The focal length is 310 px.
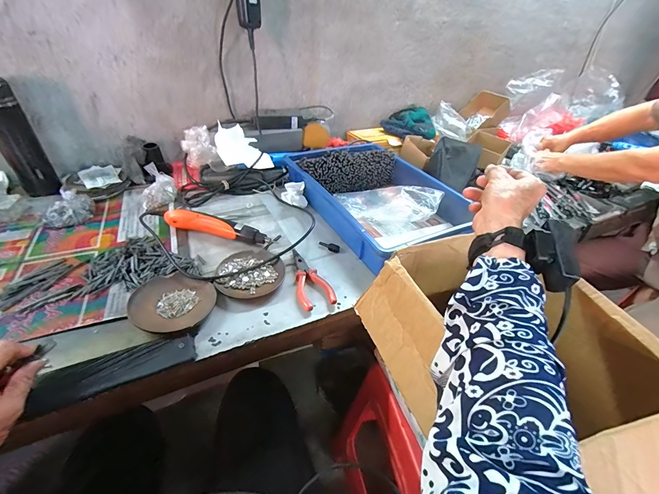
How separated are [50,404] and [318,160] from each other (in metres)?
0.591

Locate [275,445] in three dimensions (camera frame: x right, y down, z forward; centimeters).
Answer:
(-8.5, 31.4, 49.2)

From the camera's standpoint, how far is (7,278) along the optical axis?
488 millimetres

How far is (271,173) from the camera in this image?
786mm

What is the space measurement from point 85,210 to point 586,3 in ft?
5.687

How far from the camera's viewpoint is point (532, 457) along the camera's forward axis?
0.646 feet

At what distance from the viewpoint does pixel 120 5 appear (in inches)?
23.99

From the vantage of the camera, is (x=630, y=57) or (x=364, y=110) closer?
(x=364, y=110)

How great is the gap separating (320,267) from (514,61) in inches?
44.64

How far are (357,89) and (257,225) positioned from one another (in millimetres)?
570

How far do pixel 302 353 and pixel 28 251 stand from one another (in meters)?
0.746

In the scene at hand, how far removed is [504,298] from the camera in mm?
275

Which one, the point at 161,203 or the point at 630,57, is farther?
the point at 630,57

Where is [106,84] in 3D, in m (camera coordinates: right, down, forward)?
(-0.474, -0.346, 0.664)

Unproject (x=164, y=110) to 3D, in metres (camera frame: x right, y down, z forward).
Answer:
(-0.401, -0.332, 0.757)

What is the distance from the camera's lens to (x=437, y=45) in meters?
0.984

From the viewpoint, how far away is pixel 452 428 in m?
0.234

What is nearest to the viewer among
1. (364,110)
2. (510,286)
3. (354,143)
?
(510,286)

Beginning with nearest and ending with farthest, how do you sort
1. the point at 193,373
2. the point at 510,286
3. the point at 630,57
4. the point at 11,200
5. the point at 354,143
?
1. the point at 510,286
2. the point at 193,373
3. the point at 11,200
4. the point at 354,143
5. the point at 630,57

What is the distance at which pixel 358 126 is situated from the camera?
3.350ft

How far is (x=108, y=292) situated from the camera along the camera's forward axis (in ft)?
1.575

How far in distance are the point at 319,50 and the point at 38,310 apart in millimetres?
825
